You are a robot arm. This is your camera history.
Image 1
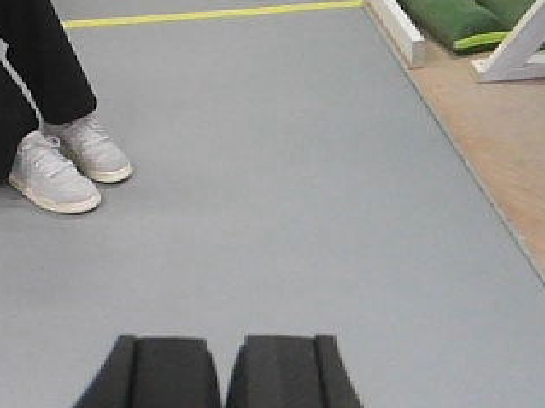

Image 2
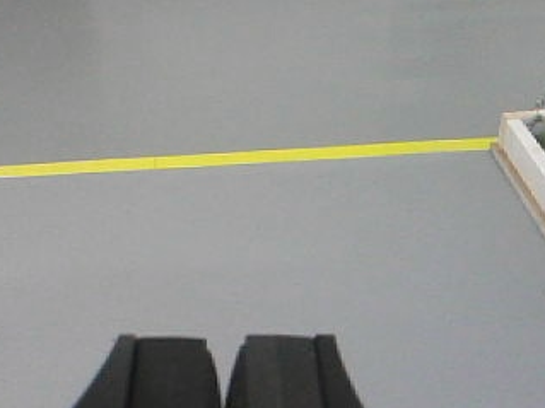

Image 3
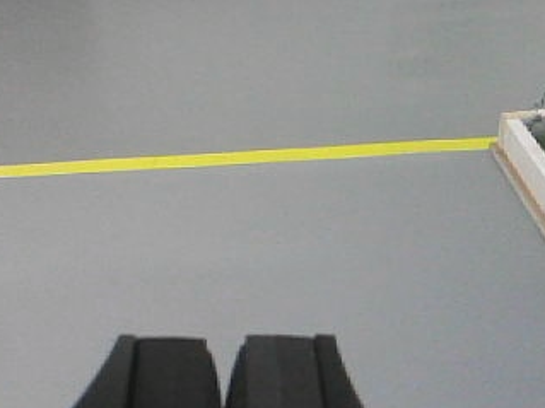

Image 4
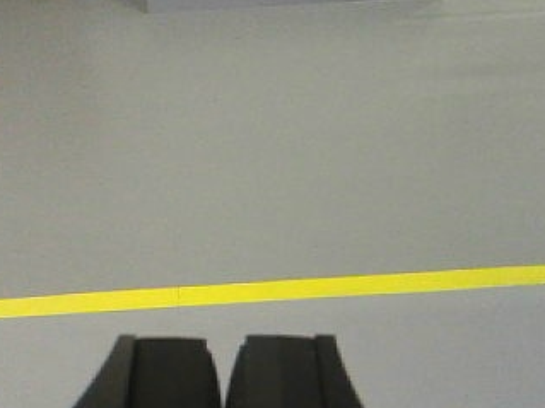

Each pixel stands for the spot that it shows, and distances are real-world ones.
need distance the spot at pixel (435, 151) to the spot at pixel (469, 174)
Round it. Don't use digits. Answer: twelve centimetres
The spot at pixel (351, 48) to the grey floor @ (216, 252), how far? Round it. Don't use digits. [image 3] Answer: one hundred centimetres
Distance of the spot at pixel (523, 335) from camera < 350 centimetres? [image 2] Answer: yes
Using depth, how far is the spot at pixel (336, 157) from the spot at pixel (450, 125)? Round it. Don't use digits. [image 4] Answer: thirty-one centimetres
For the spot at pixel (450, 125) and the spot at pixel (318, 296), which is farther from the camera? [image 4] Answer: the spot at pixel (450, 125)
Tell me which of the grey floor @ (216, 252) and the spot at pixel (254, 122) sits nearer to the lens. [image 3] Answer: the grey floor @ (216, 252)
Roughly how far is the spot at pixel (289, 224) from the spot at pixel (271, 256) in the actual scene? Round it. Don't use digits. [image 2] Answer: eleven centimetres
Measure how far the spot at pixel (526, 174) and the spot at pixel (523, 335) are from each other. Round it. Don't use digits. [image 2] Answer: forty-four centimetres
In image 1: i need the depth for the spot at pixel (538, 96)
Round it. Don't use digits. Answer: two hundred thirteen centimetres
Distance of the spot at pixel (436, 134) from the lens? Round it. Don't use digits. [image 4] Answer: two hundred three centimetres
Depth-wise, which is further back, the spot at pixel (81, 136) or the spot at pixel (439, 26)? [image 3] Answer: the spot at pixel (439, 26)
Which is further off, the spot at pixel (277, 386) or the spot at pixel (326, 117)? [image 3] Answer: the spot at pixel (326, 117)
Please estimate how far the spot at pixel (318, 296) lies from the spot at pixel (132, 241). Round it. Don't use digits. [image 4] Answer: forty-one centimetres
